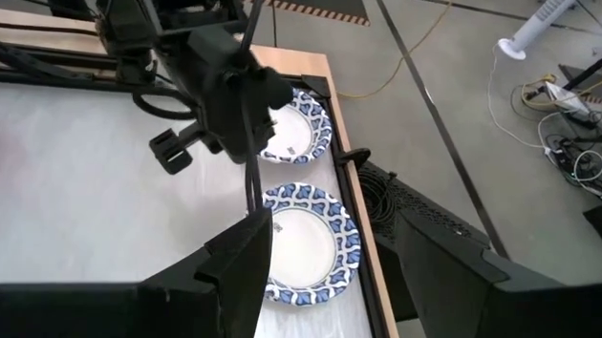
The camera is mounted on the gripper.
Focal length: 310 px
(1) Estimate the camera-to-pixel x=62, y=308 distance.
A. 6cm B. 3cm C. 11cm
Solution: B.
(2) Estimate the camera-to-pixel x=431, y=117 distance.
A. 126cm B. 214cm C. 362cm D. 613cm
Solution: B.
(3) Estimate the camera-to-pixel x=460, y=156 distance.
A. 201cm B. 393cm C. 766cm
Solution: A.
